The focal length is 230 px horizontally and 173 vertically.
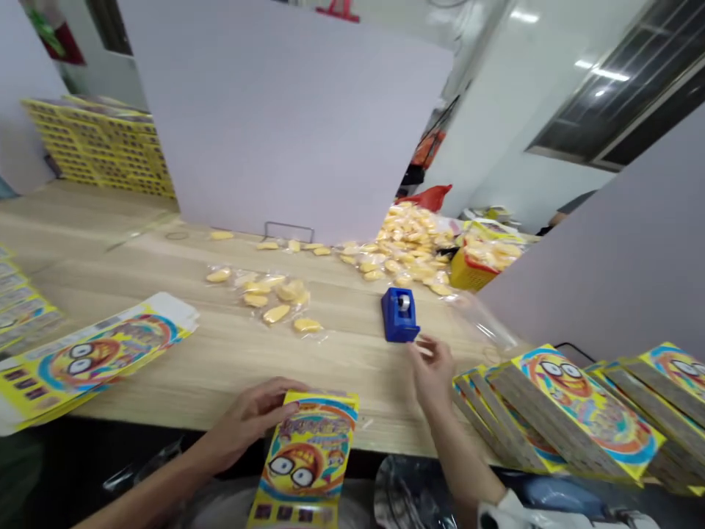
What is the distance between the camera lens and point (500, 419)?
0.341 metres

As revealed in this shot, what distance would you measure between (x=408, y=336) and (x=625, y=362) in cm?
30.3

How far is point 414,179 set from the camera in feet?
5.451

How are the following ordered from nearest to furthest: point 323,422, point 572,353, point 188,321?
point 323,422 → point 188,321 → point 572,353

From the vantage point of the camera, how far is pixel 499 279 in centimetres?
59.2

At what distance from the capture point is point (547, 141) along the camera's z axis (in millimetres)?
1791

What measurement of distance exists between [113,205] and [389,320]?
96.0cm

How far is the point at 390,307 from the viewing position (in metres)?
0.519

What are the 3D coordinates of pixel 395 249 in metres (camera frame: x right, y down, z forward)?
(0.144, -0.068, 0.757)

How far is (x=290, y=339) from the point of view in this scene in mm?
445

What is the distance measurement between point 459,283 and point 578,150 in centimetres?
237.6

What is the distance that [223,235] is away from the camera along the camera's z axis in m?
0.708

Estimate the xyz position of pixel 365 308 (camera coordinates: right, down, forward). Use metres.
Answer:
(0.032, 0.146, 0.573)

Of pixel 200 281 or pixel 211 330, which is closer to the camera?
pixel 211 330

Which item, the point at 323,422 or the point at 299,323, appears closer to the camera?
the point at 323,422

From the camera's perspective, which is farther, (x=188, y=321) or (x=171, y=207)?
(x=171, y=207)

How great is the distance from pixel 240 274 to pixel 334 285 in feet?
0.762

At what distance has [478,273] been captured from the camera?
2.060 feet

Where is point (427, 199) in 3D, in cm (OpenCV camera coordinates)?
(41.2, -47.1, 125.3)

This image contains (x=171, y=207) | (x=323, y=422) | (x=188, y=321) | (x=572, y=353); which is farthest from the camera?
(x=171, y=207)

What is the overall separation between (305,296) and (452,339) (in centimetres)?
37.7

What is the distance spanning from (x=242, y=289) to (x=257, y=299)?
0.146ft

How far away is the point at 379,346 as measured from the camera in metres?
0.475
